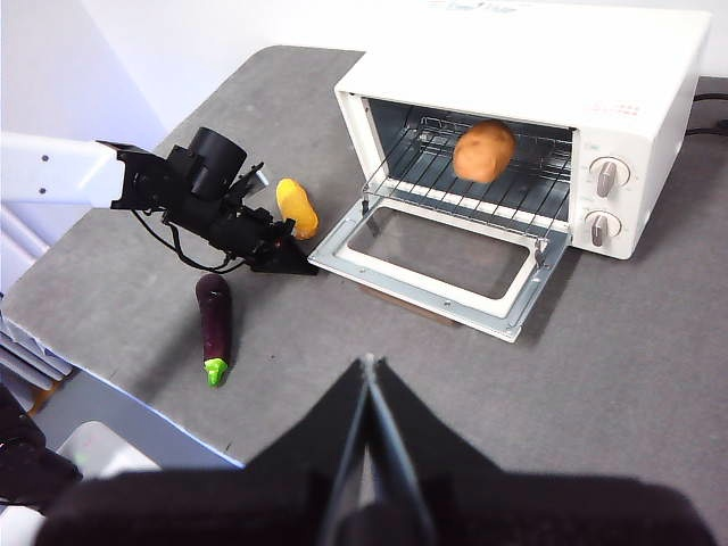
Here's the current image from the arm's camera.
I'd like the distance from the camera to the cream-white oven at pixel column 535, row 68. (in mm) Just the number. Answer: 544
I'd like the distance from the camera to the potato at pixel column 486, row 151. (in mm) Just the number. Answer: 586
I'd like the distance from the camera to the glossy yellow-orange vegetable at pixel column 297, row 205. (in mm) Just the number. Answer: 761
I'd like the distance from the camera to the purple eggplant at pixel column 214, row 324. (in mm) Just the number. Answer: 664
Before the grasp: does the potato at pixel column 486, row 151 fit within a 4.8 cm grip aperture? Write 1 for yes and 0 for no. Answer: 0
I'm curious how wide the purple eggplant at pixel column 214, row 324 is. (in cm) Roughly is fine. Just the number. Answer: 4
